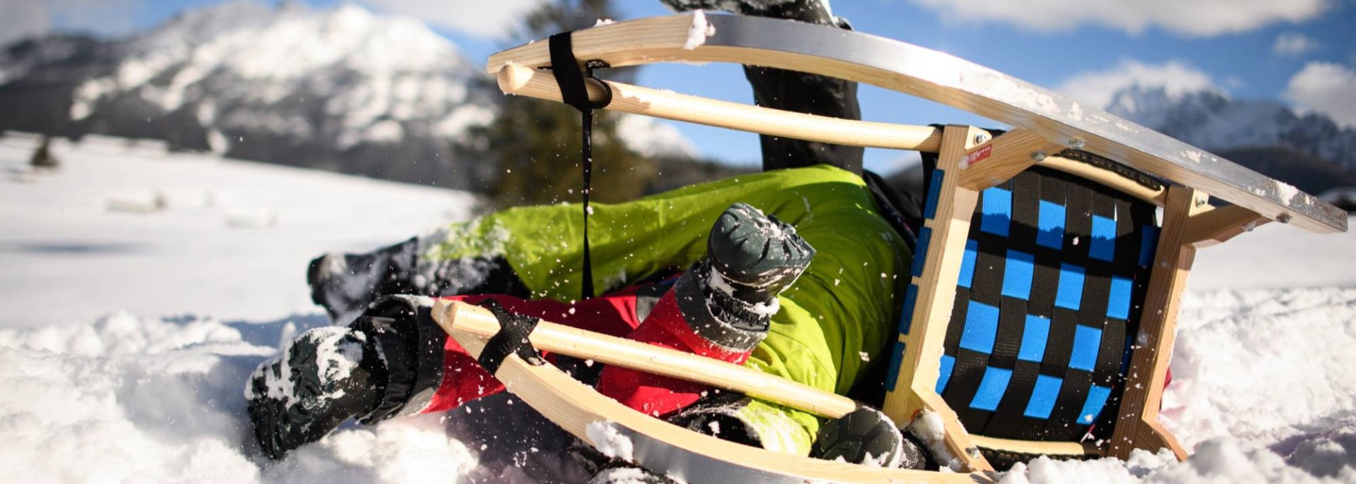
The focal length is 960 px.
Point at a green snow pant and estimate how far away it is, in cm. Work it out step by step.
Location: (677, 239)
Endpoints: (437, 235), (897, 304)
Size in pixels = sqrt((897 - 437)**2 + (304 - 235)**2) = 465 px
True size ~ 61.1 cm
Depth = focal length * true size / size in pixels = 960 * 61.1 / 465 = 126.1 cm
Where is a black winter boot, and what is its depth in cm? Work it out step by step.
Location: (405, 276)
Endpoints: (306, 282), (515, 274)
Size in pixels = sqrt((515 - 306)**2 + (282 - 274)**2) = 209 px
True size ~ 31.6 cm
Depth = focal length * true size / size in pixels = 960 * 31.6 / 209 = 145.1 cm
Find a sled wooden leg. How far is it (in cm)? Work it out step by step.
Location: (936, 303)
Endpoints: (952, 454), (955, 126)
Size in pixels = sqrt((955 - 952)**2 + (454 - 126)**2) = 328 px
True size ~ 36.3 cm
Depth = focal length * true size / size in pixels = 960 * 36.3 / 328 = 106.2 cm
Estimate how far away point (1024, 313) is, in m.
1.11
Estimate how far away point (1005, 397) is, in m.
1.13
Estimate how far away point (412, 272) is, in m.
1.44
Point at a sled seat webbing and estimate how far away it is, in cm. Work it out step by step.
Location: (1046, 307)
Endpoints: (1010, 437), (1081, 179)
Size in pixels = sqrt((1081 - 1010)**2 + (437 - 179)**2) = 268 px
True size ~ 31.7 cm
Depth = focal length * true size / size in pixels = 960 * 31.7 / 268 = 113.6 cm
